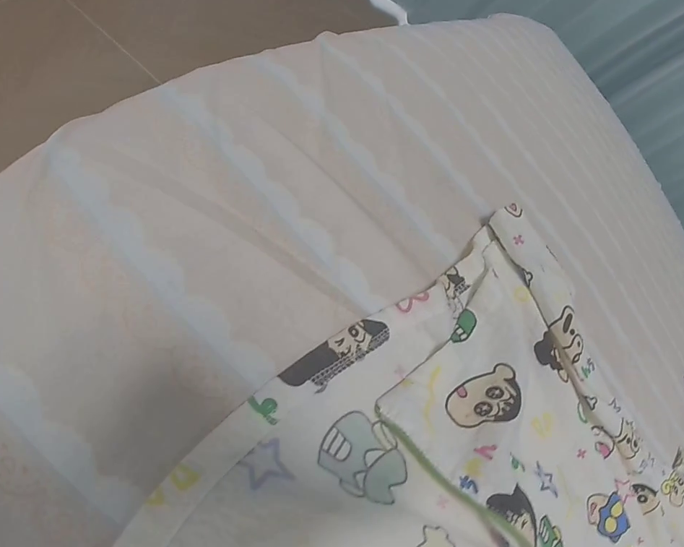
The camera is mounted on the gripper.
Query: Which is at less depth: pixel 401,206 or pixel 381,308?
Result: Pixel 381,308 is in front.
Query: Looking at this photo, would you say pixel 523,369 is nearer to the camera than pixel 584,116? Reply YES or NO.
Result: YES
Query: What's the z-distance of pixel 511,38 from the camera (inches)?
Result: That's 24in.
